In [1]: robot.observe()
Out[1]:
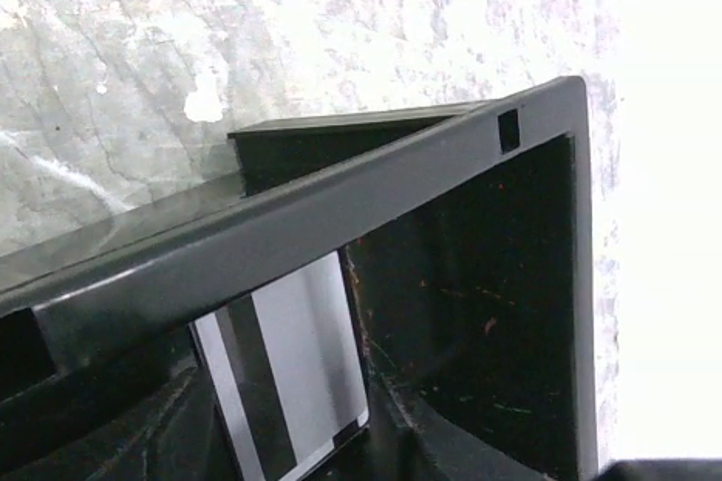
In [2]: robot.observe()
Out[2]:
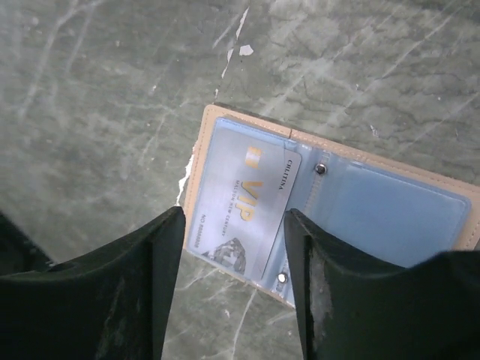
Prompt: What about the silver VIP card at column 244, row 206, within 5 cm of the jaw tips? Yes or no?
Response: yes

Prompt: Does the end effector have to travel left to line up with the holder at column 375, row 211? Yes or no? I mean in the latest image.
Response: no

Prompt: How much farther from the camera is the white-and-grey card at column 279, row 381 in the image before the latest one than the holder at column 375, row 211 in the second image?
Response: 3.2 cm

